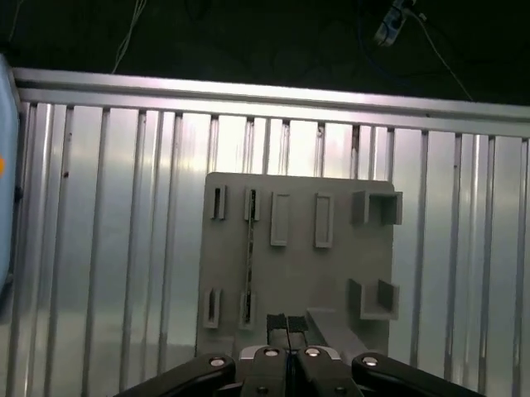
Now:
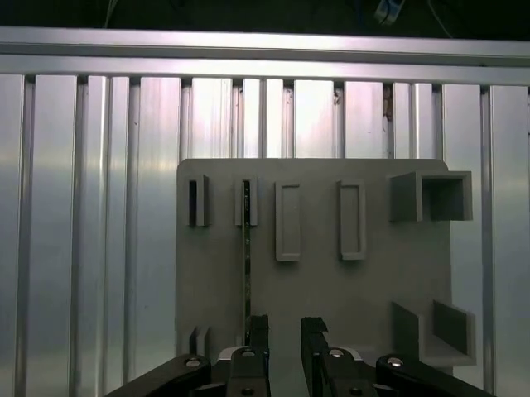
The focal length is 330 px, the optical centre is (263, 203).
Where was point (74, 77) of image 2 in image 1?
[137, 110]
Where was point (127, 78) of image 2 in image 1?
[173, 113]
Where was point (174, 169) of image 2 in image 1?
[203, 177]
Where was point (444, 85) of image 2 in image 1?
[396, 129]
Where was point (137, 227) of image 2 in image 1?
[176, 216]
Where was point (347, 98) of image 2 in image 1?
[327, 134]
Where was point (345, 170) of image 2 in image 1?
[322, 186]
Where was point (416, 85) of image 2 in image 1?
[376, 128]
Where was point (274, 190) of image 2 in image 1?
[272, 197]
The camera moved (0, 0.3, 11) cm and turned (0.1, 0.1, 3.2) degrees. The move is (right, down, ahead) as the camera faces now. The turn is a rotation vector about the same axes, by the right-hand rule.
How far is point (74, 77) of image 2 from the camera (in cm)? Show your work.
Match in image 1: (137, 110)
Lens distortion: small
Corrected for the turn = (137, 110) rotated by (-0.1, -0.1, -3.2) degrees = (131, 118)
Parallax in x = 131 - 74 = 57 px
Pixels from centre = 131 - 263 = -132 px
Depth = (focal length * move right - pixels from centre * move ahead) / parallax = (330 * 0 - (-132) * 11) / 57 = (0 - (-1452)) / 57 = 1452 / 57 = 25.5 cm
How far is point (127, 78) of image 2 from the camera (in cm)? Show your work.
Match in image 1: (173, 113)
Lens distortion: small
Corrected for the turn = (173, 113) rotated by (-0.1, -0.1, -3.2) degrees = (168, 119)
Parallax in x = 168 - 127 = 41 px
Pixels from centre = 168 - 263 = -95 px
Depth = (focal length * move right - pixels from centre * move ahead) / parallax = (330 * 0 - (-95) * 11) / 41 = (0 - (-1045)) / 41 = 1045 / 41 = 25.5 cm
